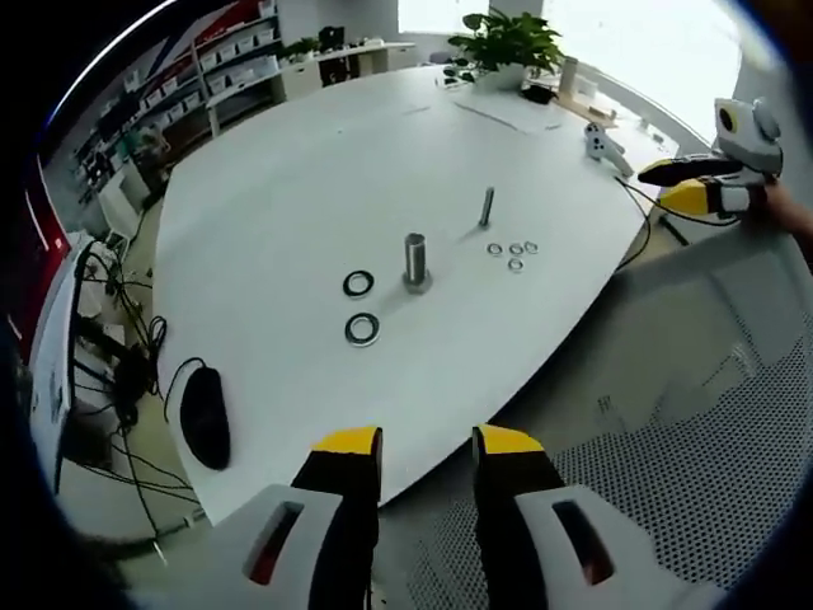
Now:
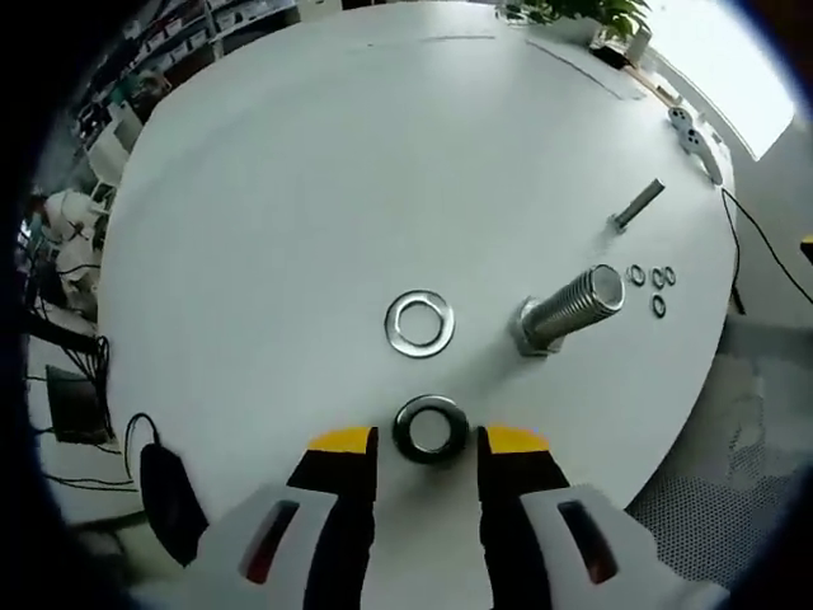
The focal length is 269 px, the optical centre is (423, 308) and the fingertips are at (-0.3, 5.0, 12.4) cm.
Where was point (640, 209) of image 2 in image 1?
[489, 209]
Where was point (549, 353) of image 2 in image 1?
[423, 290]
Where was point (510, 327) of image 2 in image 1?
[403, 279]
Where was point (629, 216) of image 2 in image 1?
[486, 216]
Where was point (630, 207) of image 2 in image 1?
[483, 209]
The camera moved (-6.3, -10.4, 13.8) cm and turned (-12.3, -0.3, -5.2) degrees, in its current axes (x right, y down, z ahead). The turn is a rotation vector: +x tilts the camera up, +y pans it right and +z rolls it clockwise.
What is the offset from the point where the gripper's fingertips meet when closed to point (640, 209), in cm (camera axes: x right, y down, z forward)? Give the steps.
Match in image 1: (489, 209)
Lens distortion: too large to triangulate
Depth by eye: about 13.6 cm
Right of the camera: about 15.6 cm
Down from the camera: about -7.1 cm
Offset = (right, down, depth) - fingertips = (15.6, -7.1, 13.6) - (-0.3, 5.0, 12.4) = (15.9, -12.1, 1.2) cm
Between the fingers? no
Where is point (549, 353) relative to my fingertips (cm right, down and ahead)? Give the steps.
Match in image 1: (423, 290)
Lens distortion: small
Without the rotation = (423, 290) rotated by (12.3, 0.3, 5.2) degrees = (429, 230)
Shift in y = 230 - 353 = -123 px
Pixels from centre = 230 - 308 = -78 px
Depth = (focal length * move down - pixels from centre * move ahead) / shift = (269 * (-10.4) - (-78) * 13.8) / (-123) = (-2797.6 - (-1076.4)) / (-123) = -1721.2 / (-123) = 14.0 cm
Right of the camera: about 7.1 cm
Down from the camera: about 2.6 cm
Offset = (right, down, depth) - fingertips = (7.1, 2.6, 14.0) - (-0.3, 5.0, 12.4) = (7.4, -2.4, 1.6) cm
Between the fingers? no
